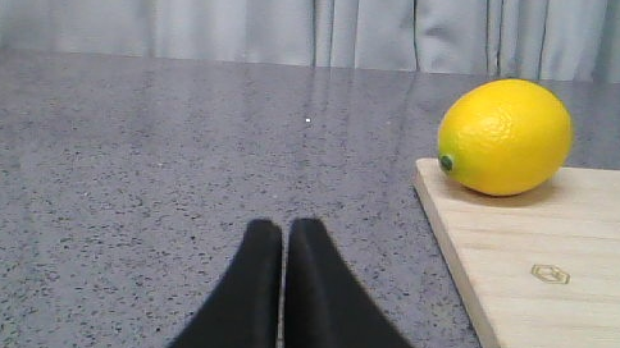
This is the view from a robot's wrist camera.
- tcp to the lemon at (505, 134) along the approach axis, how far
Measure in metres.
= 0.219
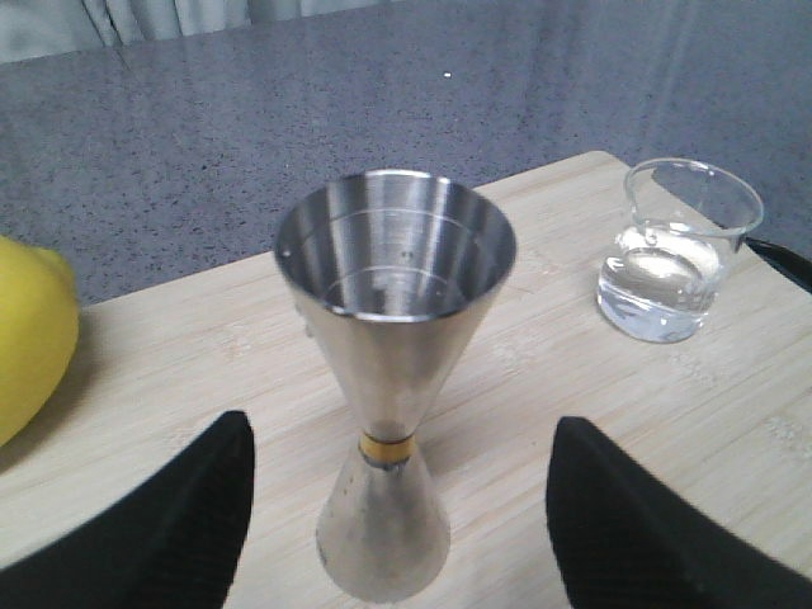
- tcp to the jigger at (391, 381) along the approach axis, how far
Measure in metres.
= 0.006
